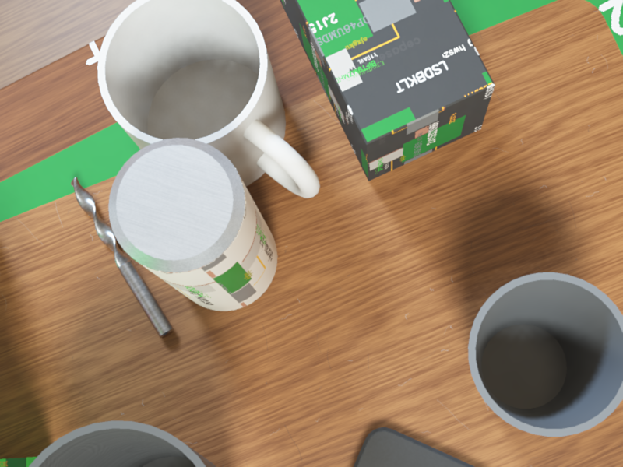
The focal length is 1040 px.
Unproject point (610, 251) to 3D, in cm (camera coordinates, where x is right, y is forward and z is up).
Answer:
(14.8, 51.6, -0.9)

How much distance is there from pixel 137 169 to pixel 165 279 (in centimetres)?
5.3

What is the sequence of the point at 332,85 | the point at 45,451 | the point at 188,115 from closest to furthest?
the point at 45,451 < the point at 332,85 < the point at 188,115

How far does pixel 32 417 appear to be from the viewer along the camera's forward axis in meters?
0.520

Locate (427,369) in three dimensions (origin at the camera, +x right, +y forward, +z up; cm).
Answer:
(5.7, 51.1, -6.7)

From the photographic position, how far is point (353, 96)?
1.532 ft

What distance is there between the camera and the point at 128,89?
1.640ft

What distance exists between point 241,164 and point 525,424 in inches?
7.09

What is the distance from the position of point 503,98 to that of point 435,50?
80 millimetres

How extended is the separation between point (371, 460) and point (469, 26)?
0.745ft

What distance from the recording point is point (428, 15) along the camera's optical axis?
472 mm

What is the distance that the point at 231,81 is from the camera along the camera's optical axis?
542 mm

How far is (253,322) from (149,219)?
0.138 m

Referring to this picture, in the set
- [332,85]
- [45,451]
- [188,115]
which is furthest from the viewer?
[188,115]

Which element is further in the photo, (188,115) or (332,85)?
(188,115)

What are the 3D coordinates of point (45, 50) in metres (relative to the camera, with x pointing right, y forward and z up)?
(-0.332, 1.304, 0.228)

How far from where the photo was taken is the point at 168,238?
15.52 inches

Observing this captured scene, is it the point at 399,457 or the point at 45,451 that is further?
the point at 399,457

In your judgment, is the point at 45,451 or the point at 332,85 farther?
the point at 332,85

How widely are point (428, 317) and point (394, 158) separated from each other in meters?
0.080

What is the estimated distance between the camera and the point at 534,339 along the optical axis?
0.506 m

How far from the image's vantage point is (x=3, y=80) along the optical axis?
51.21 inches

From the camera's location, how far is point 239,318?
0.522 meters
